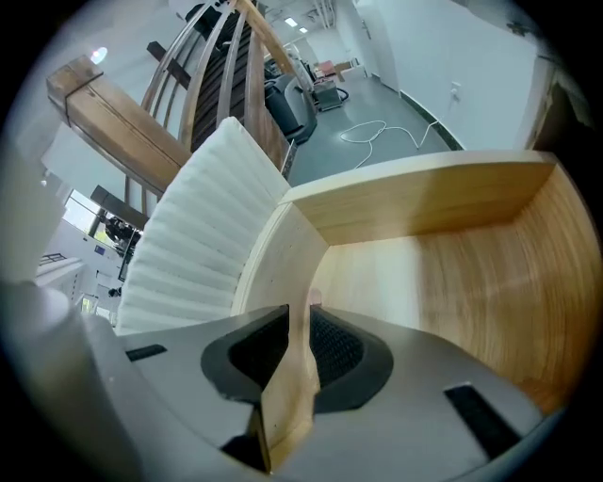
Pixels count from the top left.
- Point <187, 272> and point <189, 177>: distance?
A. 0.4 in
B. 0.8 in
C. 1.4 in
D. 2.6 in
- D
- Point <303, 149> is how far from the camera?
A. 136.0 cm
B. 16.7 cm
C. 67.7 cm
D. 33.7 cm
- A
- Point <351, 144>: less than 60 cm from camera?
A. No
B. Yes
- A
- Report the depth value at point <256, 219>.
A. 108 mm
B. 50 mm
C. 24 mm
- A
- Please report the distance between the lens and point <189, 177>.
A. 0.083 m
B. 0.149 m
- A
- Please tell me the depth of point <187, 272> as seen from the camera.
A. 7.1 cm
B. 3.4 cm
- A
